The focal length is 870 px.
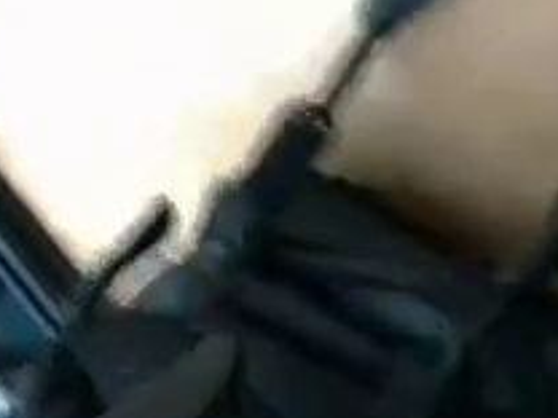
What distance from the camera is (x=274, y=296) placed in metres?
0.16

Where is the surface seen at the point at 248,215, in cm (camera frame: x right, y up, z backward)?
(-0.5, -0.1, -15.9)

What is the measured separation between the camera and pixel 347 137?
20.2 centimetres

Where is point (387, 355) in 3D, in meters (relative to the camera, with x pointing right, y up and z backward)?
(0.019, -0.025, -0.149)

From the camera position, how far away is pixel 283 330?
0.15 meters

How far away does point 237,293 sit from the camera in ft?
0.52

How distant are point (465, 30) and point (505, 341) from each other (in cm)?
5.7

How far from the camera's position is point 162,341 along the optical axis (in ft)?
0.51

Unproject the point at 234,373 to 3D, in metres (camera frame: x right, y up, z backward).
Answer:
(-0.005, -0.018, -0.095)

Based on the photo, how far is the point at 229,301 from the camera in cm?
15.7

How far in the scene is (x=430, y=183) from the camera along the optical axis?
0.19 metres

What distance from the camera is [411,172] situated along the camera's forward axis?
0.628 ft

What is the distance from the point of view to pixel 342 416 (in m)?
0.14
